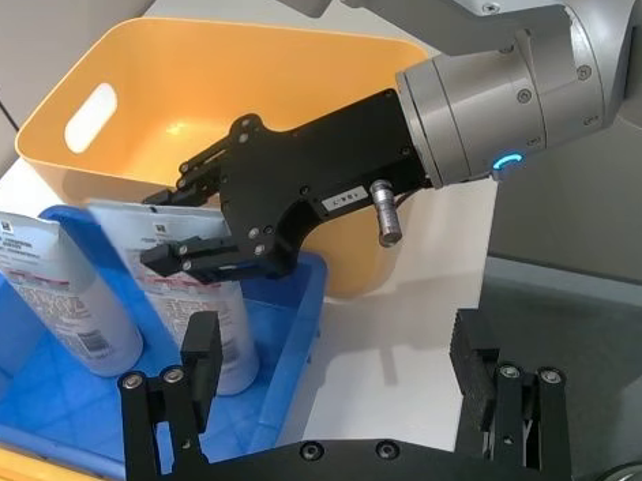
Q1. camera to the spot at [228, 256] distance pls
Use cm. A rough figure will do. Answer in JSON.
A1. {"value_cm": 24}

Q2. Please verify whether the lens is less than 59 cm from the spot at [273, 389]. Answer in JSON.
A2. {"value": true}

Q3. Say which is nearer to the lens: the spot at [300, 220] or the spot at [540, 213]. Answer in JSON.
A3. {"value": "spot at [300, 220]"}

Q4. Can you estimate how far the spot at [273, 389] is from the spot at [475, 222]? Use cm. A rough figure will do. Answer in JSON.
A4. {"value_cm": 25}

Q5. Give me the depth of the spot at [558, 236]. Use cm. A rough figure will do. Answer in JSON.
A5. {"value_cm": 124}

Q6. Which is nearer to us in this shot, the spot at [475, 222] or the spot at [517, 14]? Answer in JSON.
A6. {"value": "spot at [517, 14]"}

